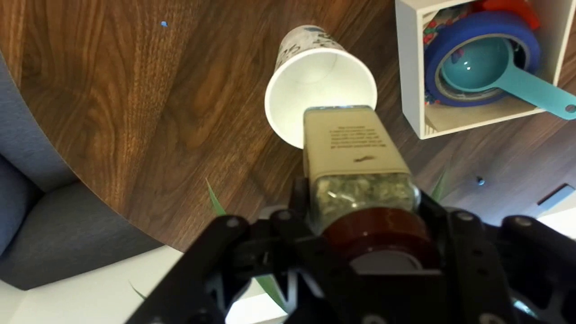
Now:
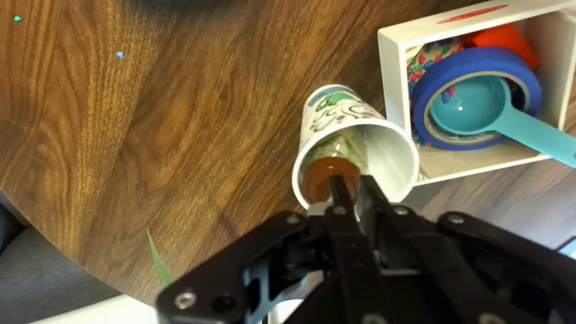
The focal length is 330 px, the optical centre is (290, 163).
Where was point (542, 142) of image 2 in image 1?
[540, 97]
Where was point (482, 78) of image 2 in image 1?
[488, 40]
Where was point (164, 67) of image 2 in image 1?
[203, 35]
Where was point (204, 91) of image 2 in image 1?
[239, 56]
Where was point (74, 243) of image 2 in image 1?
[119, 198]
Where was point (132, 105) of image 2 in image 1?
[173, 71]
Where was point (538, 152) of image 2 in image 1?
[535, 106]
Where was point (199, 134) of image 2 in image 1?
[233, 96]
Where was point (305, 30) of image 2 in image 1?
out of view
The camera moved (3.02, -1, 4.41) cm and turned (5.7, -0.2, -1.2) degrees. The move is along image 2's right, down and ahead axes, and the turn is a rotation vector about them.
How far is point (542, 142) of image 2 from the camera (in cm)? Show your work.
Match in image 1: (540, 97)
Lens distortion: small
Without the rotation = (540, 97) rotated by (-5.7, 0.2, 1.2) degrees = (539, 136)
Shift in y = 136 − 142 = -6 px, too small to triangulate
Depth by eye ≈ 28.0 cm
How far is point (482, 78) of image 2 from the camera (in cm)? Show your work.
Match in image 1: (488, 40)
Lens distortion: small
Without the rotation = (488, 40) rotated by (-5.7, 0.2, 1.2) degrees = (486, 80)
Shift in x = 486 − 482 = 4 px, too small to triangulate
Depth by eye ≈ 28.3 cm
